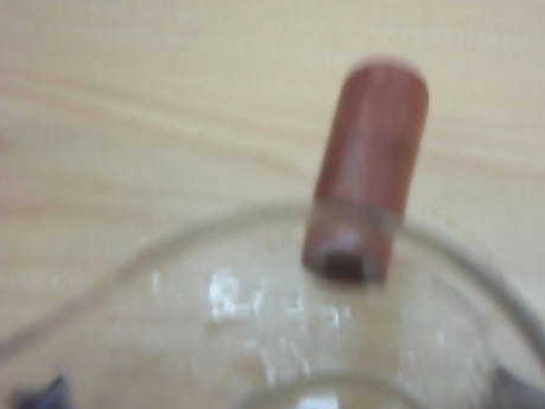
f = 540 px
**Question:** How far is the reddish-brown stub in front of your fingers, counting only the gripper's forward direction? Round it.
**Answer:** 2 cm

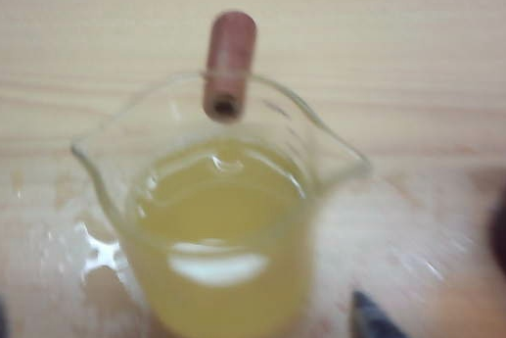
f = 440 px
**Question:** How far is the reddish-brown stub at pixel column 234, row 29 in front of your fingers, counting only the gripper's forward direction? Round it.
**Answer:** 9 cm

